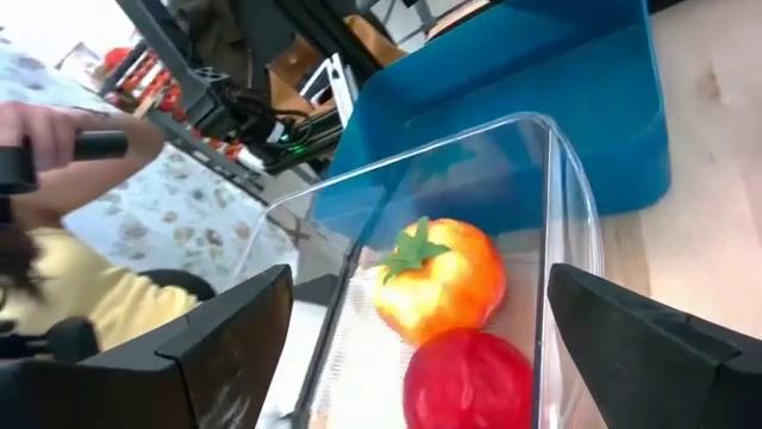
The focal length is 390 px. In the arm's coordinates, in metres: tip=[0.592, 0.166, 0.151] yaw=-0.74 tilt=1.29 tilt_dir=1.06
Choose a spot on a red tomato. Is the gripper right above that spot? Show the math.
Red tomato: at (469, 373)
Spot straight below the gripper: (538, 381)
Error right in the image ≈ -0.026 m
Error up in the image ≈ 0.010 m
Image right, in the arm's axes = (cos(yaw), sin(yaw)) = (cos(-0.74), sin(-0.74)) = (0.738, -0.674)
Image up, in the arm's axes = (-sin(yaw), cos(yaw)) = (0.674, 0.738)
Move = error right × image right + error up × image up = -0.026 × (0.738, -0.674) + 0.010 × (0.674, 0.738) = (-0.012, 0.025) m
Goal = tip + move = (0.592, 0.166) + (-0.012, 0.025) = (0.580, 0.191) m
Length of the move = √((-0.012)² + 0.025²) = 0.028 m
Lined up (within 0.02 m)? 0.028 ≥ 0.02, so no
